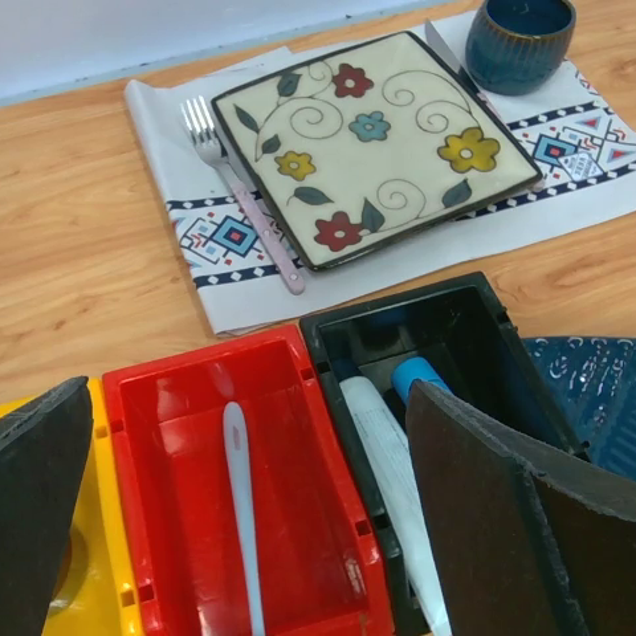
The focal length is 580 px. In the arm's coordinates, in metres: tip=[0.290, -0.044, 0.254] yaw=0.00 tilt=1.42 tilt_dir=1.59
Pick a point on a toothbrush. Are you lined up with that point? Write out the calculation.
Toothbrush: pixel (243, 517)
Going straight down, the gripper lands at: (283, 546)
Gap right in the picture ≈ -0.022 m
Gap up in the picture ≈ 0.012 m
Picture right, in the arm's axes = (cos(yaw), sin(yaw)) = (cos(0.00), sin(0.00)) = (1.000, 0.000)
Picture up, in the arm's axes = (-sin(yaw), cos(yaw)) = (0.000, 1.000)
Move = gap right × picture right + gap up × picture up = -0.022 × (1.000, 0.000) + 0.012 × (0.000, 1.000) = (-0.022, 0.012) m
Goal = tip + move = (0.290, -0.044) + (-0.022, 0.012) = (0.268, -0.032) m
Distance to move = √((-0.022)² + 0.012²) = 0.025 m
Lined up (within 0.02 m)? 0.025 ≥ 0.02, so no
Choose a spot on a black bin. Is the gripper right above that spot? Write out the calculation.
Black bin: pixel (423, 308)
Going straight down, the gripper lands at: (283, 546)
Gap right in the picture ≈ 0.092 m
Gap up in the picture ≈ 0.130 m
Picture right, in the arm's axes = (cos(yaw), sin(yaw)) = (cos(0.00), sin(0.00)) = (1.000, 0.000)
Picture up, in the arm's axes = (-sin(yaw), cos(yaw)) = (0.000, 1.000)
Move = gap right × picture right + gap up × picture up = 0.092 × (1.000, 0.000) + 0.130 × (0.000, 1.000) = (0.092, 0.130) m
Goal = tip + move = (0.290, -0.044) + (0.092, 0.130) = (0.382, 0.086) m
Distance to move = √(0.092² + 0.130²) = 0.159 m
Lined up (within 0.02 m)? 0.159 ≥ 0.02, so no
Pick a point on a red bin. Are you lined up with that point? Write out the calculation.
Red bin: pixel (204, 359)
Going straight down, the gripper lands at: (283, 546)
Gap right in the picture ≈ -0.042 m
Gap up in the picture ≈ 0.092 m
Picture right, in the arm's axes = (cos(yaw), sin(yaw)) = (cos(0.00), sin(0.00)) = (1.000, 0.000)
Picture up, in the arm's axes = (-sin(yaw), cos(yaw)) = (0.000, 1.000)
Move = gap right × picture right + gap up × picture up = -0.042 × (1.000, 0.000) + 0.092 × (0.000, 1.000) = (-0.042, 0.092) m
Goal = tip + move = (0.290, -0.044) + (-0.042, 0.092) = (0.248, 0.048) m
Distance to move = √((-0.042)² + 0.092²) = 0.101 m
Lined up (within 0.02 m)? 0.101 ≥ 0.02, so no
